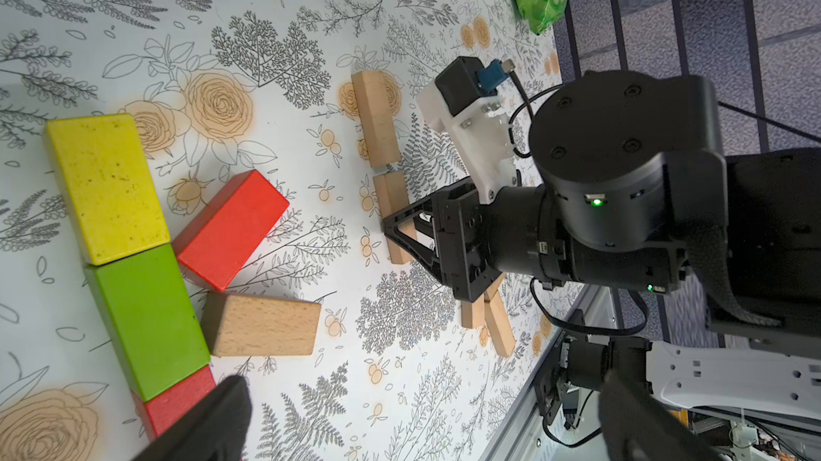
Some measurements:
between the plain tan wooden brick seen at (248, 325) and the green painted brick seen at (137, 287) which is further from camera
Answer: the plain tan wooden brick
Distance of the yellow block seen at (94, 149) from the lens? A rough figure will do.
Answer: about 155mm
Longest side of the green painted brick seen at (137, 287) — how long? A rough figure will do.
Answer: about 60mm
